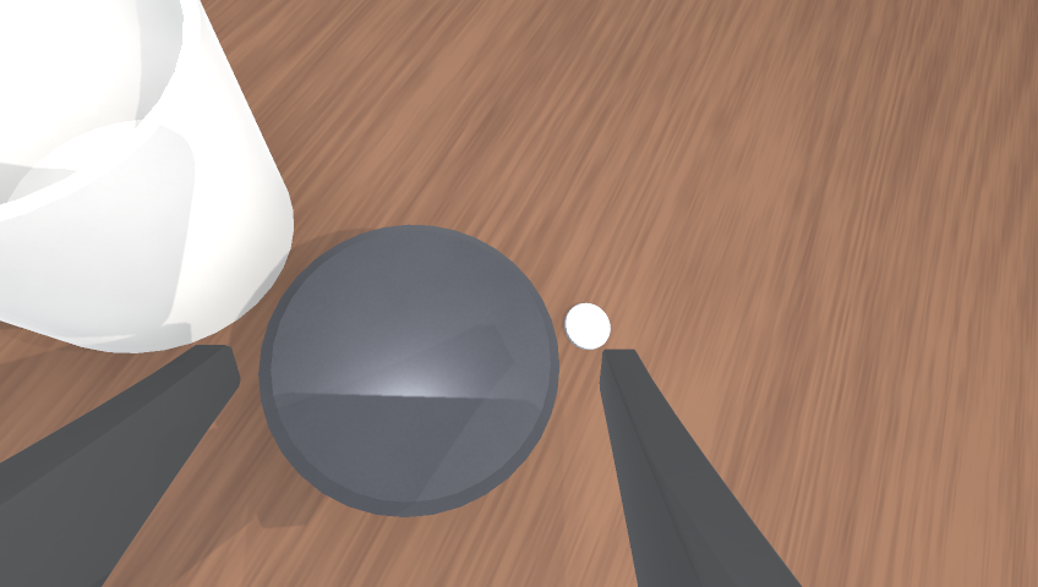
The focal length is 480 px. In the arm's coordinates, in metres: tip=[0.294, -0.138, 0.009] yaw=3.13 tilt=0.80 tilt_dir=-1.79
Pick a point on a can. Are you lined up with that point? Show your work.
Can: at (409, 371)
Where the gripper would land if lowered vertically: (417, 382)
Error right in the image ≈ -0.002 m
Error up in the image ≈ 0.004 m
Image right, in the arm's axes = (cos(yaw), sin(yaw)) = (cos(3.13), sin(3.13)) = (-1.000, 0.012)
Image up, in the arm's axes = (-sin(yaw), cos(yaw)) = (-0.012, -1.000)
Move = error right * image right + error up * image up = -0.002 * (-1.000, 0.012) + 0.004 * (-0.012, -1.000) = (0.002, -0.004) m
Target = tip + move = (0.294, -0.138) + (0.002, -0.004) = (0.296, -0.142) m
Distance to move = sqrt(0.002^2 + (-0.004)^2) = 0.004 m
Lined up (within 0.02 m)? 0.004 < 0.02, so yes
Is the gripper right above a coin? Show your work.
Coin: at (586, 325)
Where the gripper would land if lowered vertically: (417, 382)
Error right in the image ≈ 0.064 m
Error up in the image ≈ 0.029 m
Image right, in the arm's axes = (cos(yaw), sin(yaw)) = (cos(3.13), sin(3.13)) = (-1.000, 0.012)
Image up, in the arm's axes = (-sin(yaw), cos(yaw)) = (-0.012, -1.000)
Move = error right * image right + error up * image up = 0.064 * (-1.000, 0.012) + 0.029 * (-0.012, -1.000) = (-0.064, -0.028) m
Target = tip + move = (0.294, -0.138) + (-0.064, -0.028) = (0.230, -0.166) m
Distance to move = sqrt((-0.064)^2 + (-0.028)^2) = 0.070 m
Lined up (within 0.02 m)? 0.070 >= 0.02, so no
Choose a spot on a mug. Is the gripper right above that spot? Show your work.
Mug: at (147, 203)
Where the gripper would land if lowered vertically: (417, 382)
Error right in the image ≈ -0.055 m
Error up in the image ≈ 0.029 m
Image right, in the arm's axes = (cos(yaw), sin(yaw)) = (cos(3.13), sin(3.13)) = (-1.000, 0.012)
Image up, in the arm's axes = (-sin(yaw), cos(yaw)) = (-0.012, -1.000)
Move = error right * image right + error up * image up = -0.055 * (-1.000, 0.012) + 0.029 * (-0.012, -1.000) = (0.055, -0.030) m
Target = tip + move = (0.294, -0.138) + (0.055, -0.030) = (0.349, -0.168) m
Distance to move = sqrt(0.055^2 + (-0.030)^2) = 0.063 m
Lined up (within 0.02 m)? 0.063 >= 0.02, so no
